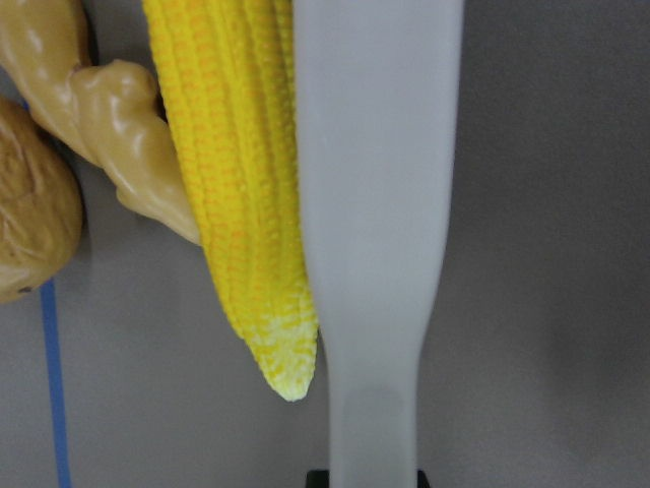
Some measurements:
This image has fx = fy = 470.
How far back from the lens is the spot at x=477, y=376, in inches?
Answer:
7.2
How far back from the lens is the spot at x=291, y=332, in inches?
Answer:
6.4
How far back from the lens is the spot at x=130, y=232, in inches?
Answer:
8.7
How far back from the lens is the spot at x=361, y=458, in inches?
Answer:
4.4
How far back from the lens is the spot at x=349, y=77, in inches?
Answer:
3.5
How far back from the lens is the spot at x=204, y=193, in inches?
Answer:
6.1
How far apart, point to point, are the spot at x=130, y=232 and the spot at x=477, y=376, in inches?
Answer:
6.5
